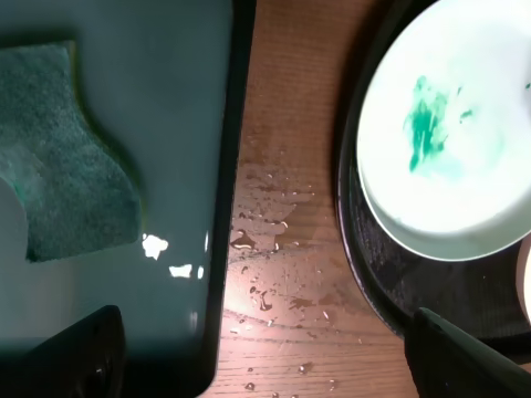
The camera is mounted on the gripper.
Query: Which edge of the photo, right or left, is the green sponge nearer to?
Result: left
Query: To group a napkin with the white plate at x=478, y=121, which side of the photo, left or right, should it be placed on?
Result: right
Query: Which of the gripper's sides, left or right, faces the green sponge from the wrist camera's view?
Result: left
